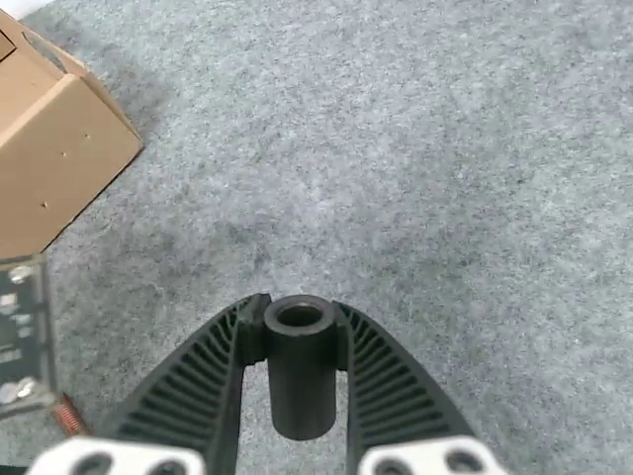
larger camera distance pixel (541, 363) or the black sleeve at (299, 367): pixel (541, 363)
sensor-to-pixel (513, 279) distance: 217 mm
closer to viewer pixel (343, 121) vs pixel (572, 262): pixel (572, 262)
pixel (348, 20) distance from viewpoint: 310 mm
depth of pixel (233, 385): 100 mm
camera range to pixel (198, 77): 314 mm
